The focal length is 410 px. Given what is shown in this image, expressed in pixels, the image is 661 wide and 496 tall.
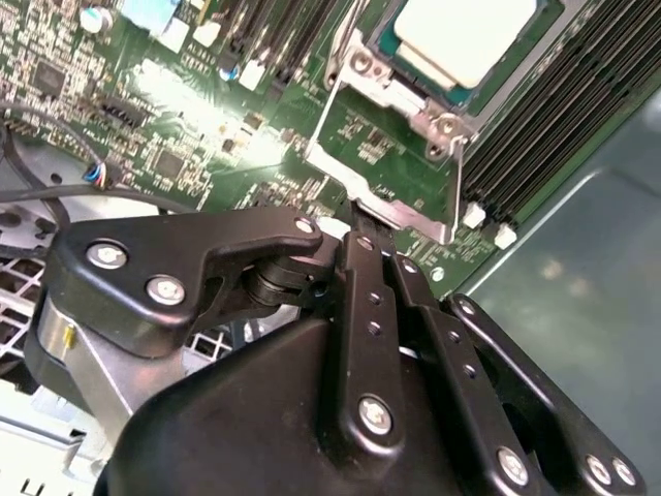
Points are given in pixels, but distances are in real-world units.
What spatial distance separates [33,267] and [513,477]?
23.3 cm

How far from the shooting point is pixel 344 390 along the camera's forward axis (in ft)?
0.21

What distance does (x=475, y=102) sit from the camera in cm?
17.6

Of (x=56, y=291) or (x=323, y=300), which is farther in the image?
(x=323, y=300)

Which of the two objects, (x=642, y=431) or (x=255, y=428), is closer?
(x=255, y=428)

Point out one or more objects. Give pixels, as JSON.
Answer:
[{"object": "cpu cover", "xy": [390, 197]}]

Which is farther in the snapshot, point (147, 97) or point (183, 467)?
point (147, 97)

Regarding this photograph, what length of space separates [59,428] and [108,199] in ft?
0.36

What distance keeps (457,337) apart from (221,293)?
0.06 meters

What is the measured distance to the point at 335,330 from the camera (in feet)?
0.28

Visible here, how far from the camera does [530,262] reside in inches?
7.69

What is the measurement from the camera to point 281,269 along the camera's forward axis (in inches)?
4.43

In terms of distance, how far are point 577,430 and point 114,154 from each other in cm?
20.3

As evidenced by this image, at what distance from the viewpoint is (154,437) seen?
2.02 inches

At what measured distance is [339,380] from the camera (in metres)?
0.07

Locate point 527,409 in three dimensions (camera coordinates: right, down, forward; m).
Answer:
(0.048, 0.039, 0.098)

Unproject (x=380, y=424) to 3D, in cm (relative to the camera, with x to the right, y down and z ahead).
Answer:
(0.8, 2.7, 6.2)

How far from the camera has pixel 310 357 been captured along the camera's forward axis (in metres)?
0.08
